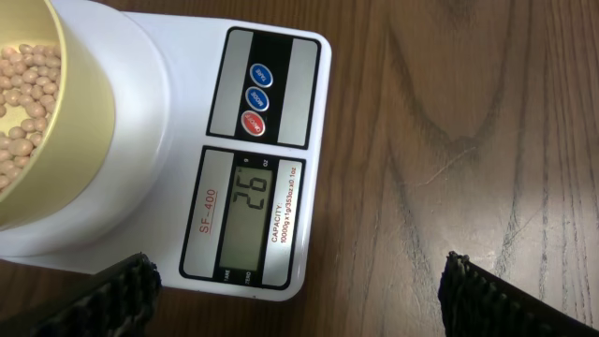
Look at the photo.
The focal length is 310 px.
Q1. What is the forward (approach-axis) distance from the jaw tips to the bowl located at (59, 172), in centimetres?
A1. I'd say 3.1 centimetres.

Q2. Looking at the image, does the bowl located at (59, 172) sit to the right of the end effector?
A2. No

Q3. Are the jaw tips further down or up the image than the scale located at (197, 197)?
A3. The jaw tips are further down in the image.

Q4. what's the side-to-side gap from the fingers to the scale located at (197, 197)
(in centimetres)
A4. Just about 5.4 centimetres left.

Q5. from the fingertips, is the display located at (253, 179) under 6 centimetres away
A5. No

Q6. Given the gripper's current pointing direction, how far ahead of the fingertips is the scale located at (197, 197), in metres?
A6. Approximately 0.064 metres.

